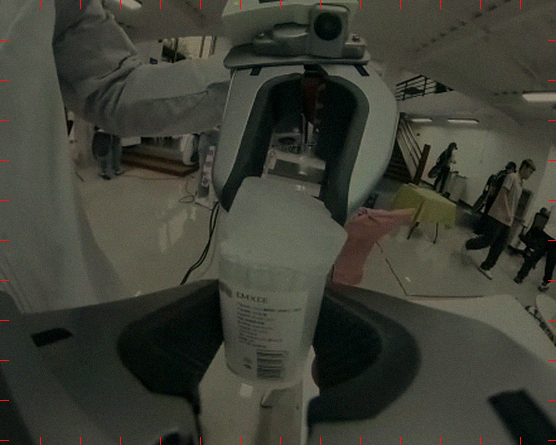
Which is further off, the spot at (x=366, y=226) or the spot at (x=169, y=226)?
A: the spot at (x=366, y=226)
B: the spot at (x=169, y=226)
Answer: B
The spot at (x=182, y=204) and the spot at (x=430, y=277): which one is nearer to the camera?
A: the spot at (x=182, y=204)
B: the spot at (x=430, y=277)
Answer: B
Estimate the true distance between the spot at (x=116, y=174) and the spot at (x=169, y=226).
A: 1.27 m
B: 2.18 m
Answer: B
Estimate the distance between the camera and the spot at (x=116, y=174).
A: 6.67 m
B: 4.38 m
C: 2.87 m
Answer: C
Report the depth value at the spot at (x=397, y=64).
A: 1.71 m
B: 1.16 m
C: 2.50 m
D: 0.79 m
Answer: C
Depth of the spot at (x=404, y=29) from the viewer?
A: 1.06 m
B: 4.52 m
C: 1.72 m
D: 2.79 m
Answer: C
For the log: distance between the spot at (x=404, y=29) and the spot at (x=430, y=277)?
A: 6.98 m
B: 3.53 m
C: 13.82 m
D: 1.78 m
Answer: B
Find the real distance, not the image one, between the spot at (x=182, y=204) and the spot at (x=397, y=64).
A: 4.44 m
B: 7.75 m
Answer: A
